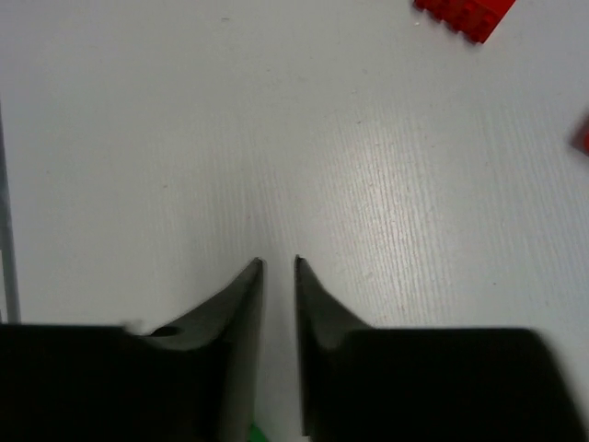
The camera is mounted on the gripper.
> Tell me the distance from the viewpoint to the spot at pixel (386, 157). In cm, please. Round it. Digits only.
27
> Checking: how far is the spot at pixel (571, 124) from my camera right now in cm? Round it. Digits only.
26
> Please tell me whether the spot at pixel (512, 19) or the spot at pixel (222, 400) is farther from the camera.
spot at pixel (512, 19)
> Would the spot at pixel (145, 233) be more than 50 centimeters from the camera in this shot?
no
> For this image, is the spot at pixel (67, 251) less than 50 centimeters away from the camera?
yes
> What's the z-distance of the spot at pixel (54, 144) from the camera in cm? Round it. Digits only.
30
